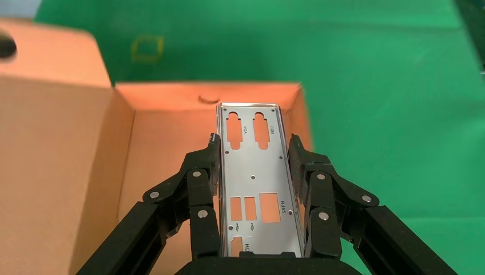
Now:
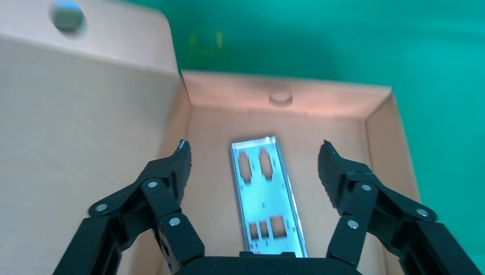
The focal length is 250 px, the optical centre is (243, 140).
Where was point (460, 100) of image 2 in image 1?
[382, 85]
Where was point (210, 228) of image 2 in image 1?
hidden
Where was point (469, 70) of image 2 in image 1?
[393, 56]
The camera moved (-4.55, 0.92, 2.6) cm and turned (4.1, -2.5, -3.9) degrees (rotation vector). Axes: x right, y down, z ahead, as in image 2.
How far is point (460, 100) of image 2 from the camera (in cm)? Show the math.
In image 1: (382, 85)
Lens distortion: small
With the camera's turn undone = (382, 85) rotated by (-4.1, 2.5, 3.9) degrees = (398, 112)
Parallax in x = 398 - 460 = -62 px
Pixels from centre = 398 - 243 = 155 px
Depth = (focal length * move right - pixels from centre * move ahead) / parallax = (250 * (-4.55) - 155 * 2.6) / (-62) = (-1137.5 - 403) / (-62) = -1540.5 / (-62) = 24.8 cm
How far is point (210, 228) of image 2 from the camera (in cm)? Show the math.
In image 1: hidden, so can't triangulate
Depth by eye: about 18.3 cm
